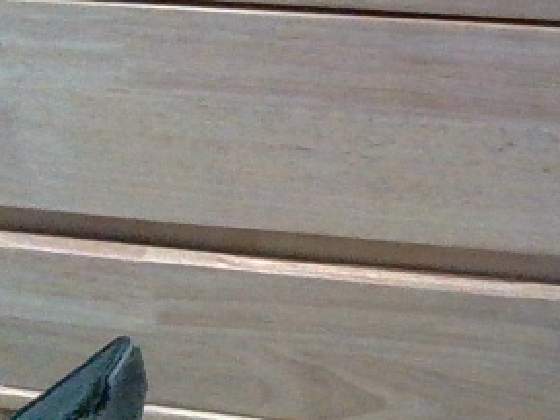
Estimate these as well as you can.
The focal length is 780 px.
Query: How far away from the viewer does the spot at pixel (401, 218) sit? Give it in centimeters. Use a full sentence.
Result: The spot at pixel (401, 218) is at a depth of 42.6 centimeters.
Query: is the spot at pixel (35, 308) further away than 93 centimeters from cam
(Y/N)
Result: N
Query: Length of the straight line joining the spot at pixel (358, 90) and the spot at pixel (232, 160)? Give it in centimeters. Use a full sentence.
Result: The segment joining the spot at pixel (358, 90) and the spot at pixel (232, 160) has a length of 8.4 centimeters.
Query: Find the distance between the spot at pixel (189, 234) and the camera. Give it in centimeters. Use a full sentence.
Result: The camera sees the spot at pixel (189, 234) at a depth of 47.9 centimeters.
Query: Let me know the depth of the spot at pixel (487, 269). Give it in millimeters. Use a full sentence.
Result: From the viewpoint of this photo, the spot at pixel (487, 269) is 439 millimeters away.
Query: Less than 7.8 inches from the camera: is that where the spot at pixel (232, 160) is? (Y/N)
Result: N
